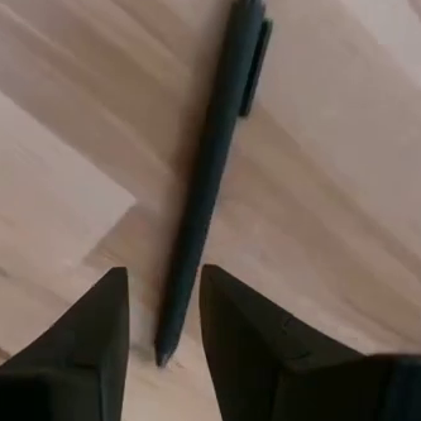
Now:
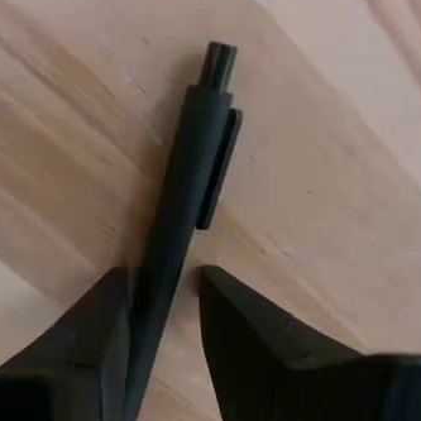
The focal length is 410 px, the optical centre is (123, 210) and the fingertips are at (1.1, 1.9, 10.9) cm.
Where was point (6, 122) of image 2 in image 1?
[90, 38]
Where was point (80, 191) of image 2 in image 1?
[148, 94]
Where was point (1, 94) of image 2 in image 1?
[83, 12]
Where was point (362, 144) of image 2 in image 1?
[361, 45]
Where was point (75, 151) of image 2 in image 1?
[144, 60]
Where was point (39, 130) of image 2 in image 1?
[114, 43]
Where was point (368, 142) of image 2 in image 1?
[365, 42]
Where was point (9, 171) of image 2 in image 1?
[92, 79]
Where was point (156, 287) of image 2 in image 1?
[205, 179]
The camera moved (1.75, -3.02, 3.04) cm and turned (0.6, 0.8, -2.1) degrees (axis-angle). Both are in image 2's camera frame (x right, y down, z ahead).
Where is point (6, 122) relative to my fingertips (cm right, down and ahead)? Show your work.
Match in image 1: (90, 38)
Lens distortion: small
Without the rotation = (90, 38) rotated by (-0.6, -0.8, 2.1) degrees = (91, 42)
Parallax in x = 91 - 6 = 85 px
Pixels from centre = 91 - 123 = -32 px
Depth = (focal length * move right - pixels from centre * move ahead) / parallax = (410 * 1.75 - (-32) * 3.04) / 85 = (717.5 - (-97.28)) / 85 = 814.78 / 85 = 9.6 cm
Right of the camera = (x - centre x) * depth / focal length = (6 - 123) * 9.6 / 410 = -2.7 cm
Down from the camera = (y - centre y) * depth / focal length = (122 - 210) * 9.6 / 410 = -2.1 cm
From the fingertips = (right, down, depth) - fingertips = (-2.7, -2.1, 9.6) - (1.1, 1.9, 10.9) = (-3.8, -4.0, -1.3) cm
Between the fingers? no
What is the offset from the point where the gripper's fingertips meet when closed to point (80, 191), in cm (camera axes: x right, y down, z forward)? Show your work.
Match in image 1: (148, 94)
Lens distortion: small
Without the rotation = (148, 94) rotated by (-0.6, -0.8, 2.1) degrees = (146, 100)
Parallax in y = 100 - 191 = -91 px
Pixels from centre = 100 - 210 = -110 px
Depth = (focal length * move down - pixels from centre * move ahead) / parallax = (410 * (-3.02) - (-110) * 3.04) / (-91) = (-1238.2 - (-334.4)) / (-91) = -903.8 / (-91) = 9.9 cm
Right of the camera = (x - centre x) * depth / focal length = (80 - 123) * 9.9 / 410 = -1.0 cm
Down from the camera = (y - centre y) * depth / focal length = (191 - 210) * 9.9 / 410 = -0.5 cm
From the fingertips = (right, down, depth) - fingertips = (-1.0, -0.5, 9.9) - (1.1, 1.9, 10.9) = (-2.1, -2.4, -1.0) cm
Between the fingers? no
